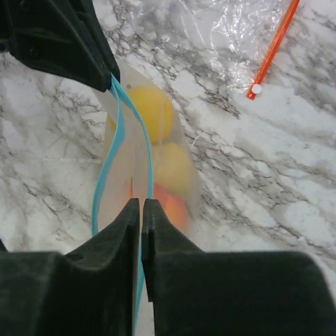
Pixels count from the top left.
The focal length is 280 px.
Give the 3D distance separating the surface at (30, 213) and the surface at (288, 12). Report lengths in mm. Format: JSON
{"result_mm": 487}
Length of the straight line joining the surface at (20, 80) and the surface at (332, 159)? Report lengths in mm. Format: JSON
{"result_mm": 509}
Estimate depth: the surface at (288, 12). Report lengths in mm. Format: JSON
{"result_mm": 429}
